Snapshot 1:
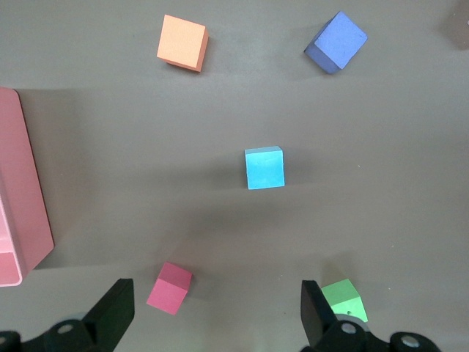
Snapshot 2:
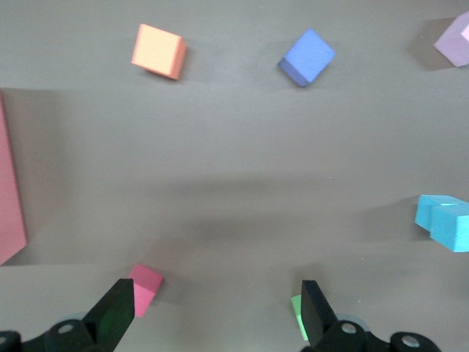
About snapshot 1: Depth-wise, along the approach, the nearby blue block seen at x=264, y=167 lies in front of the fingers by 11.9 inches.
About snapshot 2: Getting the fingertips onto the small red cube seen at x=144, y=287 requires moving 6.3 inches to the left, 6.6 inches down and 13.4 inches forward.
